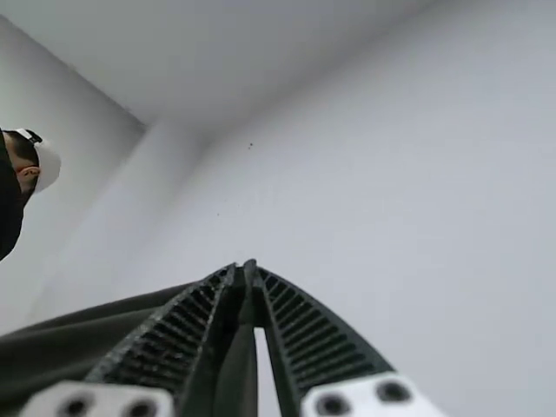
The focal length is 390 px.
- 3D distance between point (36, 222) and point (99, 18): 60.2 cm.
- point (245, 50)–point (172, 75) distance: 26.6 cm.
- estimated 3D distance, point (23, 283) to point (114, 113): 59.6 cm.
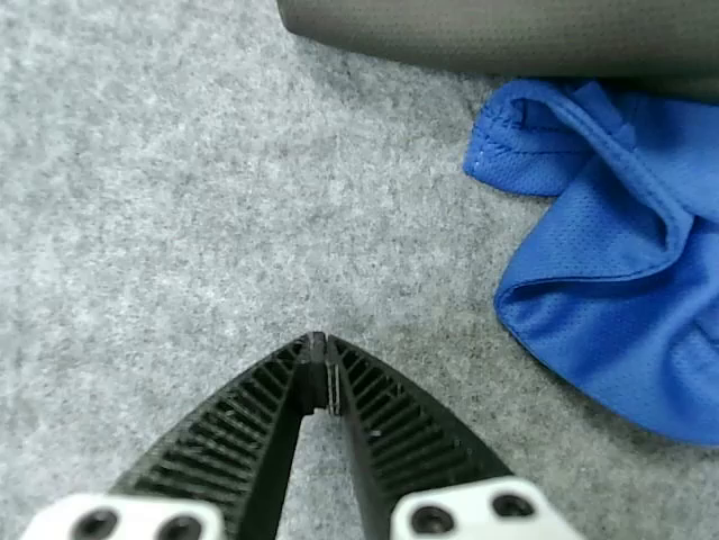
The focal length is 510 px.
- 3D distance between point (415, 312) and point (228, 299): 5.0 cm.
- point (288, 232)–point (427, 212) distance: 3.8 cm.
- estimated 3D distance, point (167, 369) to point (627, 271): 11.8 cm.
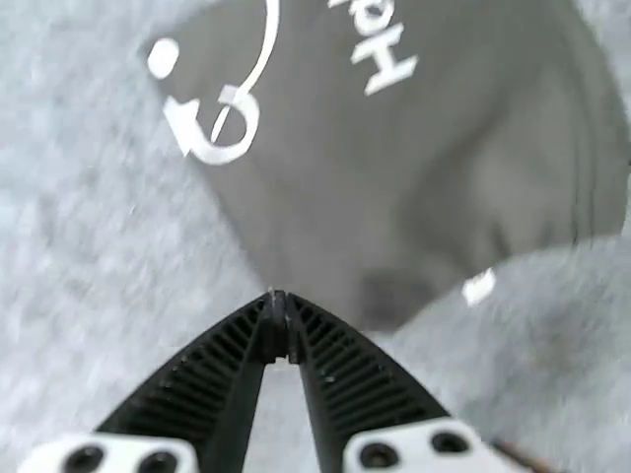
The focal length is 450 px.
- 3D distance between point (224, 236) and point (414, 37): 12.1 cm.
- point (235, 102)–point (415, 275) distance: 11.5 cm.
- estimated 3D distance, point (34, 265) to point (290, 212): 11.9 cm.
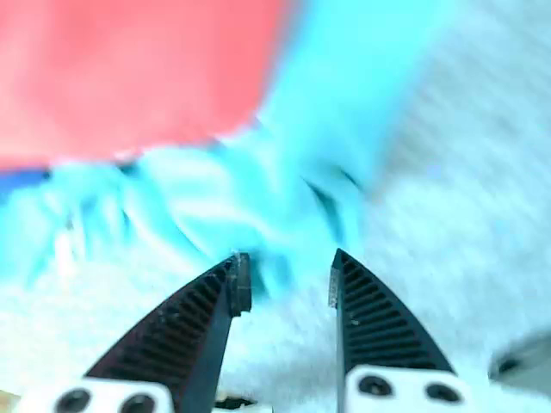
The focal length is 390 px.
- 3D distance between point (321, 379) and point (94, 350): 14.2 cm.
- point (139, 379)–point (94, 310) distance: 14.7 cm.
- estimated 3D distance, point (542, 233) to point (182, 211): 15.4 cm.
